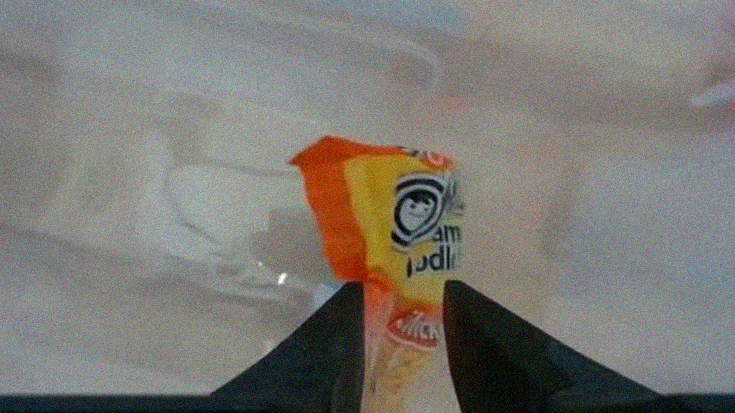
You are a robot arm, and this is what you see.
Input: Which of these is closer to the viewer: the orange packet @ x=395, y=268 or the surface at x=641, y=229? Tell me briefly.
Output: the orange packet @ x=395, y=268
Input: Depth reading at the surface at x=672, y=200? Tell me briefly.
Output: It's roughly 22.5 cm from the lens.
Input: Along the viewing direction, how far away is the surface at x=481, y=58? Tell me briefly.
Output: Maybe 22.1 cm.
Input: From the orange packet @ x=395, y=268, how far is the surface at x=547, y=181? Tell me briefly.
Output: Roughly 13.5 cm in a straight line.
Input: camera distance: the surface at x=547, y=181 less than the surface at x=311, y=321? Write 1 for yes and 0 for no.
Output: 0
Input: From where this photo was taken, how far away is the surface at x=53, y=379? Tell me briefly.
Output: Maybe 22.5 cm.
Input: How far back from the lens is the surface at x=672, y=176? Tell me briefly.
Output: I'd say 22.4 cm.
